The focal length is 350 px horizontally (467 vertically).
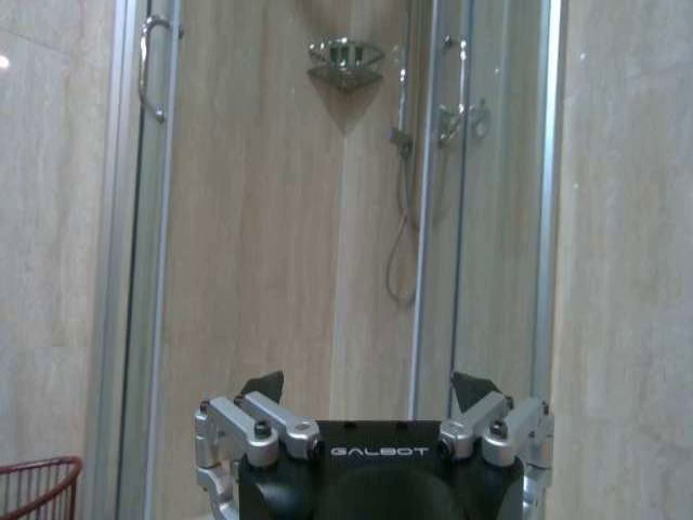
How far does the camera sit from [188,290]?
46.84 inches

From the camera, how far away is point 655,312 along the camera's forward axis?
0.750 meters

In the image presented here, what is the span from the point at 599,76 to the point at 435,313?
63.1cm

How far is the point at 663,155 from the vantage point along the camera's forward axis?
0.761 meters

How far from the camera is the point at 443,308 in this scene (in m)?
0.675

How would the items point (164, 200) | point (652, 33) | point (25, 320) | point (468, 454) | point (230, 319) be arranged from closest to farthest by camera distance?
point (468, 454), point (164, 200), point (652, 33), point (25, 320), point (230, 319)

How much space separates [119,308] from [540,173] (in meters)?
1.216

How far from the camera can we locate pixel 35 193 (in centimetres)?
93.7

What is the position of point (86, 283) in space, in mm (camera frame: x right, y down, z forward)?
(-765, 37, 1008)

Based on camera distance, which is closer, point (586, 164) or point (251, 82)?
point (586, 164)

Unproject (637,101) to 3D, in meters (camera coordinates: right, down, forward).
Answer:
(0.649, -0.281, 0.800)

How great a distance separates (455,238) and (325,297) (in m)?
0.937

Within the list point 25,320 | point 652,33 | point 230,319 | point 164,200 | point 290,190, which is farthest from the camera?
point 290,190

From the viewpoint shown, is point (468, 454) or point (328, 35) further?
point (328, 35)

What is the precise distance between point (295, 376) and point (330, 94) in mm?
923

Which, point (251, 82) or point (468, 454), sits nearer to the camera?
point (468, 454)

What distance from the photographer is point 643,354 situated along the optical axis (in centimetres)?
75.9

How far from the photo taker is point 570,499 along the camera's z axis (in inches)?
33.70

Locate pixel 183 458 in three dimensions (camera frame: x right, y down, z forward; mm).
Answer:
(-568, 488, 1184)

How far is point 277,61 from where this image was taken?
4.569 feet

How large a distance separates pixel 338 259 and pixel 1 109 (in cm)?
111.1

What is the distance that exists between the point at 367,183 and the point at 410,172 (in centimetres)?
24.1

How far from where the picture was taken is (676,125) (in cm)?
75.1
